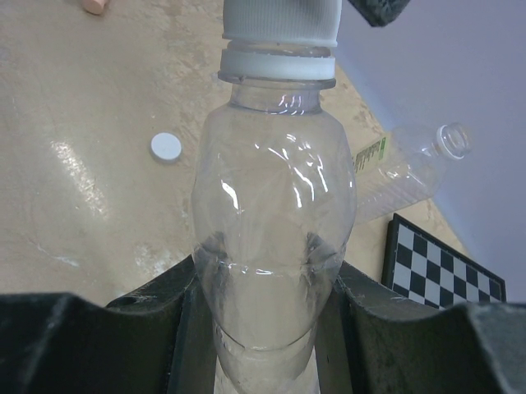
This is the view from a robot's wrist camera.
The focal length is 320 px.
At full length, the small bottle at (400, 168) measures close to 13 centimeters.
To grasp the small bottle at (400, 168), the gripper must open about 9 centimeters.
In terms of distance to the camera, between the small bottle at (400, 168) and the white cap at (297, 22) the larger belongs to the small bottle.
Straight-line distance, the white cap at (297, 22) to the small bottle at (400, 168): 33 centimeters.
